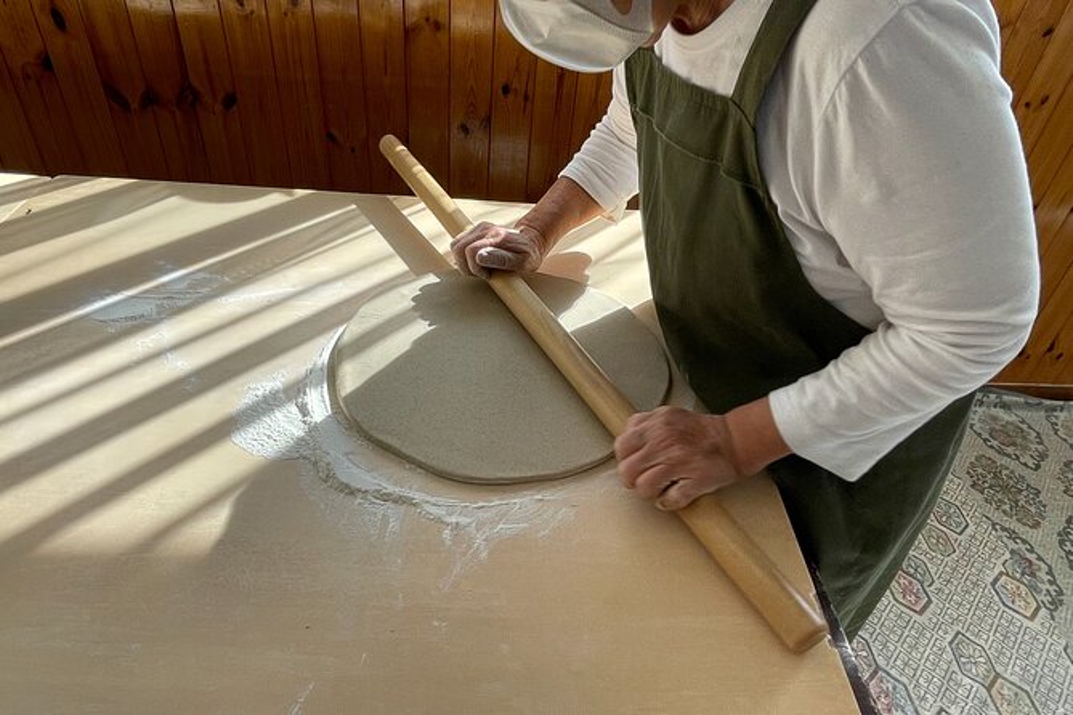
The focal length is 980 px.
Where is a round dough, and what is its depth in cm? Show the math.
Location: (488, 377)
Opposite edges: (334, 374), (668, 383)
Size in pixels = sqrt((668 - 334)^2 + (383 - 374)^2) = 334 px
Actual size ≈ 42.3 cm
Depth = focal length * actual size / size in pixels = 980 * 42.3 / 334 = 124.1 cm
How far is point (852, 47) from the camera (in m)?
0.871
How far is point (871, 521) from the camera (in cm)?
121.6
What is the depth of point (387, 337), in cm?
130.6
